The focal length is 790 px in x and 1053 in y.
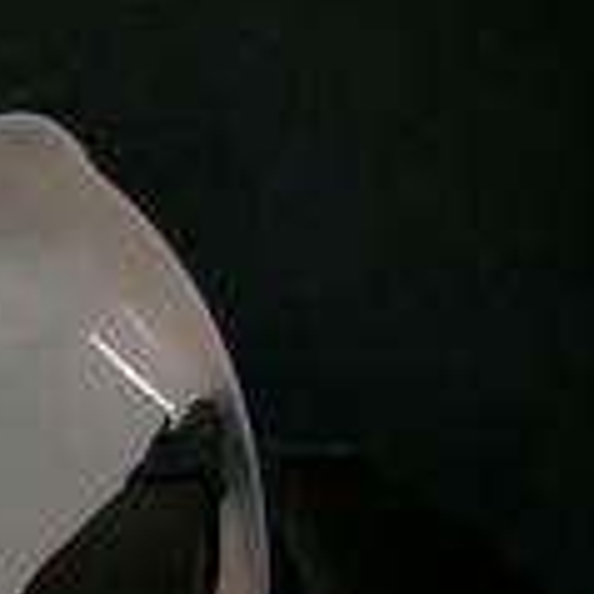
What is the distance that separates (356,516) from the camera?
99 millimetres

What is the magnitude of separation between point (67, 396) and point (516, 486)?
90 mm

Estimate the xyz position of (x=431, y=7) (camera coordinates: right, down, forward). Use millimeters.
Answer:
(27, -44, 166)

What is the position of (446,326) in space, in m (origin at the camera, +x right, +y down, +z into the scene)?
(0.030, 0.005, 0.162)

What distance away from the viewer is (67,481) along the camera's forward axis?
14.1 cm

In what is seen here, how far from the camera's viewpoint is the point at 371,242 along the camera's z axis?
0.530ft

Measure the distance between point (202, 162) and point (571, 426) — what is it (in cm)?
8.4

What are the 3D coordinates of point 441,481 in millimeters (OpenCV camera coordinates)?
(29, 28, 160)

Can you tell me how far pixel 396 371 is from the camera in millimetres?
161

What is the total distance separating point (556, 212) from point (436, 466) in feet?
0.149

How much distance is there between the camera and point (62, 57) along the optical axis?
6.20 inches

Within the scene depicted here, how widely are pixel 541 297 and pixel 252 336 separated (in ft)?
0.192

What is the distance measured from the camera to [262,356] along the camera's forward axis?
0.158 meters

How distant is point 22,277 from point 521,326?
9.8 cm

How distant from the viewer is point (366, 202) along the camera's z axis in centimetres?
16.2

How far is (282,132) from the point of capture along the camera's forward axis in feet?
0.529

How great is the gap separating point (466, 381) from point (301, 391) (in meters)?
0.033

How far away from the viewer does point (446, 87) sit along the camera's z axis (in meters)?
0.165
